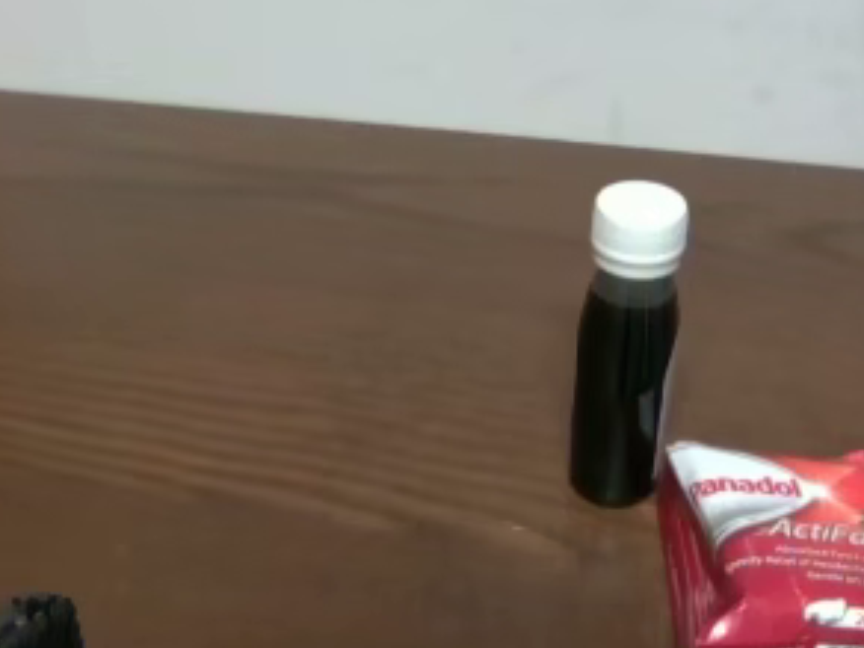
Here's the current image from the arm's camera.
How wide do my fingers need to spread to hold the white cap? (Unit: mm) Number only.
=> 28
Find the distance between the white cap and the camera. (Unit: mm) Number only.
=> 297
